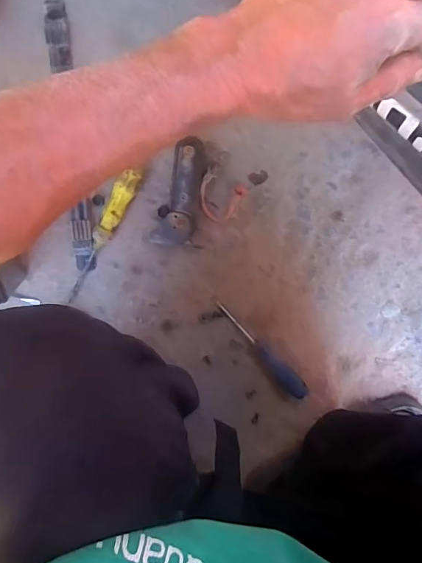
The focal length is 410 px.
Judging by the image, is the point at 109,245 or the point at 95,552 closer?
the point at 95,552

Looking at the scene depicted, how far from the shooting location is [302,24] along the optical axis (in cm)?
22.1

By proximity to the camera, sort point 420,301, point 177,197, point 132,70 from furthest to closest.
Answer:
1. point 420,301
2. point 177,197
3. point 132,70

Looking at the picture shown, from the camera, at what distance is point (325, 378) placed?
0.61 meters

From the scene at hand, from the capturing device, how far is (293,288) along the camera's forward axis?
1.889 feet

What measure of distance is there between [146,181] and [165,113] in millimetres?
331

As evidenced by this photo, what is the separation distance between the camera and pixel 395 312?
0.59 metres

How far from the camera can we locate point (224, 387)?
59.4 cm

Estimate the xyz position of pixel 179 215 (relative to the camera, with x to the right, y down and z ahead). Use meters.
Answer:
(-0.041, -0.086, 0.538)

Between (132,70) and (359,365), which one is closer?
(132,70)

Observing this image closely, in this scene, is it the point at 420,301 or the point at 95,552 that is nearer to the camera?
the point at 95,552

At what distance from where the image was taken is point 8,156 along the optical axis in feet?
0.69

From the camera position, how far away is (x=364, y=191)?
0.56 meters

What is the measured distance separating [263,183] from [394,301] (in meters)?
0.25

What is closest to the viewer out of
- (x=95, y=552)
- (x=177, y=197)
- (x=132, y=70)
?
(x=95, y=552)

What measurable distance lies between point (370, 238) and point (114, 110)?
446 millimetres

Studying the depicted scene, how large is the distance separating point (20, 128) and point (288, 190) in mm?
405

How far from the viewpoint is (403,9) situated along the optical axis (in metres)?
0.22

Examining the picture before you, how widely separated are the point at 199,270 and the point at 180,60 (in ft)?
1.20

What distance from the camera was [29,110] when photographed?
0.705 feet

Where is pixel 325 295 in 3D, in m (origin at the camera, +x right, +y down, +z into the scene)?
(0.161, 0.019, 0.586)

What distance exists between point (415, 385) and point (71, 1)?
695 millimetres

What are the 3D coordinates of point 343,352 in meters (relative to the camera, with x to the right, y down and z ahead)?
(0.193, 0.103, 0.604)
